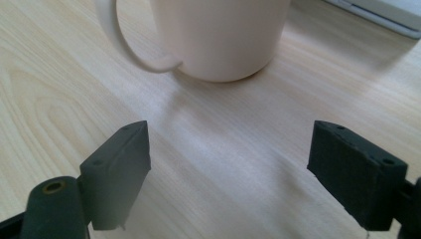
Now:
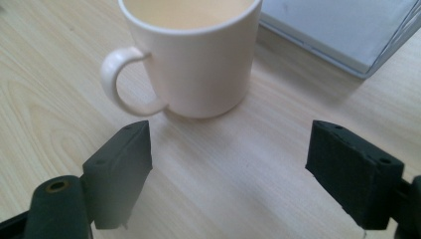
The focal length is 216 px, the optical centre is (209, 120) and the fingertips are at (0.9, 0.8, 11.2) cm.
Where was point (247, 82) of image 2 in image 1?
[276, 44]
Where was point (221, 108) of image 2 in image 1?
[244, 72]
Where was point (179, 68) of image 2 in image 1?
out of view
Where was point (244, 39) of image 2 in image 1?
out of view
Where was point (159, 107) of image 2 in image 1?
[170, 64]
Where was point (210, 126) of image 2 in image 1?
[233, 93]
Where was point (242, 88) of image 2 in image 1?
[270, 51]
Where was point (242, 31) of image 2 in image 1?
out of view
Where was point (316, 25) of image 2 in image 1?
out of view
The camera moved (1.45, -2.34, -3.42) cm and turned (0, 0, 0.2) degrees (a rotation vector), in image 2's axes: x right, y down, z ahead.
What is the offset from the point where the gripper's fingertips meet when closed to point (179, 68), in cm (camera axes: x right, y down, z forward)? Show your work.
Match in image 1: out of view, so can't triangulate
Depth by eye ≈ 12.2 cm
Right of the camera = (x − centre x) × depth ÷ focal length = (179 − 209) × 12.2 ÷ 216 = -1.7 cm
Down from the camera = (y − centre y) × depth ÷ focal length = (68 − 120) × 12.2 ÷ 216 = -2.9 cm
From the fingertips = (right, down, depth) − fingertips = (-1.7, -2.9, 12.2) − (0.9, 0.8, 11.2) = (-2.6, -3.7, 1.0) cm
Is that point where the fingertips would close? no
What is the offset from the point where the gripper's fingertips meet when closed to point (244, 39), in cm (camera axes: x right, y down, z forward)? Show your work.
Match in image 1: out of view, so can't triangulate
Depth by eye ≈ 11.9 cm
Right of the camera = (x − centre x) × depth ÷ focal length = (244 − 209) × 11.9 ÷ 216 = 1.9 cm
Down from the camera = (y − centre y) × depth ÷ focal length = (39 − 120) × 11.9 ÷ 216 = -4.5 cm
From the fingertips = (right, down, depth) − fingertips = (1.9, -4.5, 11.9) − (0.9, 0.8, 11.2) = (1.0, -5.3, 0.7) cm
Is that point where the fingertips would close? no
